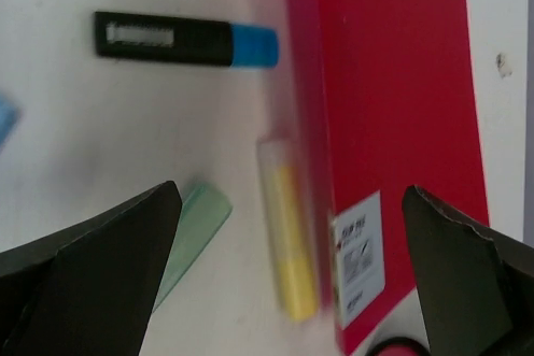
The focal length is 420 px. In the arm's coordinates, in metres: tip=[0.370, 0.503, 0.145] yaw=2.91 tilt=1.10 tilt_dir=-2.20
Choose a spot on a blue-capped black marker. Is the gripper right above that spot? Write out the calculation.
Blue-capped black marker: at (124, 36)
Where the gripper would land: (173, 187)
Gap right in the picture ~ -0.034 m
Gap up in the picture ~ 0.078 m
Picture right, in the arm's axes = (cos(yaw), sin(yaw)) = (cos(2.91), sin(2.91)) = (-0.973, 0.230)
Picture up, in the arm's axes = (-sin(yaw), cos(yaw)) = (-0.230, -0.973)
Move = gap right * picture right + gap up * picture up = -0.034 * (-0.973, 0.230) + 0.078 * (-0.230, -0.973) = (0.015, -0.084) m
New position = tip + move = (0.370, 0.503) + (0.015, -0.084) = (0.385, 0.419) m
Length of the move = sqrt(0.015**2 + (-0.084)**2) = 0.085 m
Lined up (within 0.02 m)? 0.085 >= 0.02, so no
